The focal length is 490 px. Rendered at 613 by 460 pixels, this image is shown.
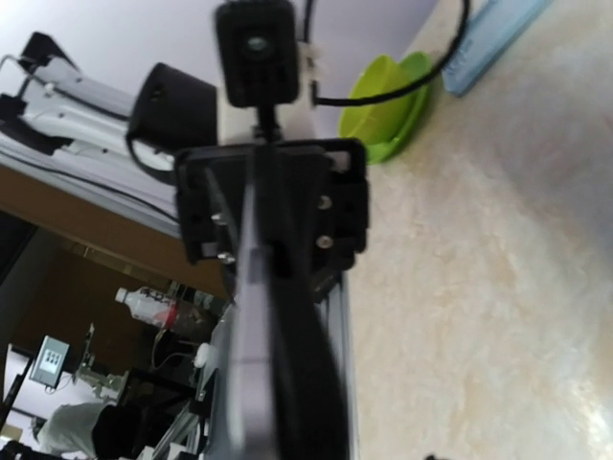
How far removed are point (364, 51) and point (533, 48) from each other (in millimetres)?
365

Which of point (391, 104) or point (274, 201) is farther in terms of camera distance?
point (391, 104)

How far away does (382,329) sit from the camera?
1.393ft

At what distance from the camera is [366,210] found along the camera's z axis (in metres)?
0.252

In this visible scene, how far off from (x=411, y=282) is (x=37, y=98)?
356mm

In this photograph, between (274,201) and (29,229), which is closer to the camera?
(274,201)

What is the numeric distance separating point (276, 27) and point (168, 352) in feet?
11.675

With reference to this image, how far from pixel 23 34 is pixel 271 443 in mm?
816

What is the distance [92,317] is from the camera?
4169mm

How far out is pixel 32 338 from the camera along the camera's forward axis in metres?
3.959

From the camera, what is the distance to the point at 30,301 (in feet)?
13.513

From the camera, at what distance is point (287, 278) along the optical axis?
11.7 centimetres

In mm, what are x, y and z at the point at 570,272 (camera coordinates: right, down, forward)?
(151, 24, 254)

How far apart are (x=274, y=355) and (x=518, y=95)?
0.349 m

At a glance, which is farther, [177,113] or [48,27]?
[48,27]

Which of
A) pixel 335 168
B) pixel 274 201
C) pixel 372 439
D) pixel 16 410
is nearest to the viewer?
pixel 274 201

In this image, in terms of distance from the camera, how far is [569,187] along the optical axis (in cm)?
27.9

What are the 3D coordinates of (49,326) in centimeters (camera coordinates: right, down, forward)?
(-225.2, 85.6, 402.6)

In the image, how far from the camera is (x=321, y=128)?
2.560 feet

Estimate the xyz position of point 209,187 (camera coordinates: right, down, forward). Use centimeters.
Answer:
(-4.3, -2.0, 22.7)

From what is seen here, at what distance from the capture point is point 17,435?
10.199 ft

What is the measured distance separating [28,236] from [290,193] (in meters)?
4.751

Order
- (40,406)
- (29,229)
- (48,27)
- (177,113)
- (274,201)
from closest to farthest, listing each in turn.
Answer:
(274,201)
(177,113)
(48,27)
(40,406)
(29,229)
